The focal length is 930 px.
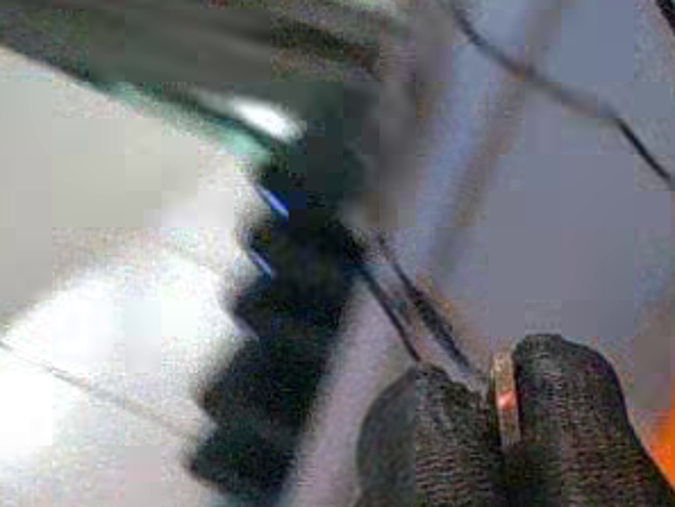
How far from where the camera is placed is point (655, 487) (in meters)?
0.07

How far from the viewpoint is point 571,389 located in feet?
0.27

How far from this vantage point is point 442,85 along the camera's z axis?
0.50 meters

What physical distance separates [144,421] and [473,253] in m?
0.50

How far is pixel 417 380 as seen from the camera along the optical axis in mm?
88

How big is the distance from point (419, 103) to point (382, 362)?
0.19 meters

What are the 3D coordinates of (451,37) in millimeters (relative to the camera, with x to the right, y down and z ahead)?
(60, -112, 488)

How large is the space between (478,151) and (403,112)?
0.06 metres

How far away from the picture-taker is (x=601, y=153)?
48.9 cm

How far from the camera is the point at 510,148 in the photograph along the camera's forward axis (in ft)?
1.68

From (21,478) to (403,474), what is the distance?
86.3cm

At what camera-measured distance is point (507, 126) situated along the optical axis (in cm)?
50.6

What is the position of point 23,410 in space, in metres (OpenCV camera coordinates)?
(-0.307, 0.156, 0.920)

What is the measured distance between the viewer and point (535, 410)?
0.08 m

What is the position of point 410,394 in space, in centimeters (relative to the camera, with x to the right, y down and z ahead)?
(0.7, 1.3, 8.5)

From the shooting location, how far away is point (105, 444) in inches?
35.57

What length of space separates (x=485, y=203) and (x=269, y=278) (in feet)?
0.82
